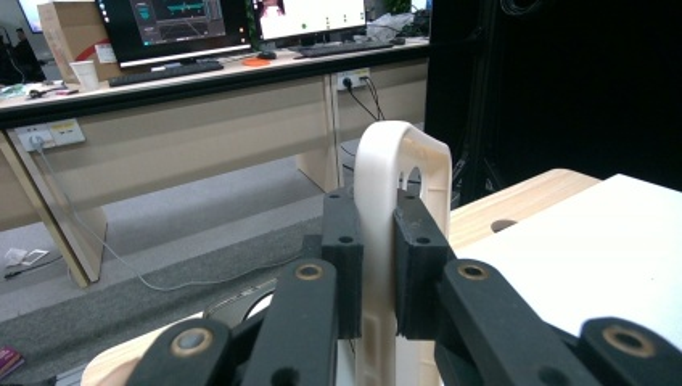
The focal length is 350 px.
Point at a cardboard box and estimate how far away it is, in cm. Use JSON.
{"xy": [74, 31], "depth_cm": 142.2}
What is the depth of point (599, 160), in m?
1.111
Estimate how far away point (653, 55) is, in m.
0.913
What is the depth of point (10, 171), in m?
1.237
